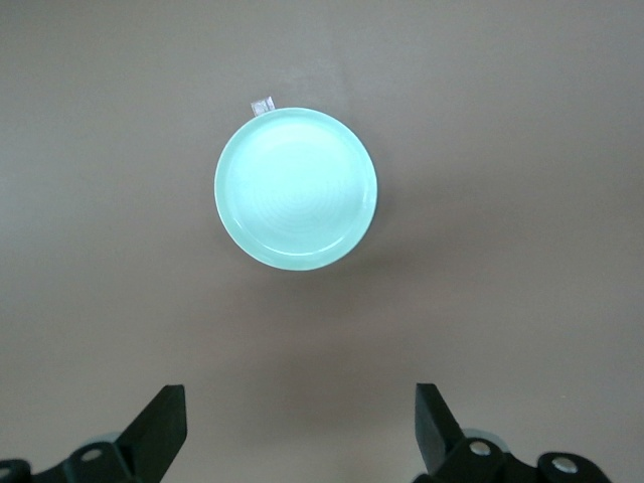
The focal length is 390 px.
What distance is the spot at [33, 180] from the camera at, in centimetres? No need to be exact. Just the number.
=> 46
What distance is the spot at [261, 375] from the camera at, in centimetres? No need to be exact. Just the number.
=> 52
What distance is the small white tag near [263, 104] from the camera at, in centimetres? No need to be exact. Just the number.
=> 43
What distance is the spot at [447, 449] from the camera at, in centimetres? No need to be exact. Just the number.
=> 11
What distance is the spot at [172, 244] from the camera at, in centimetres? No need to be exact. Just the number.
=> 48
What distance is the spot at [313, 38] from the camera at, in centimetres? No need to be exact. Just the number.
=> 41
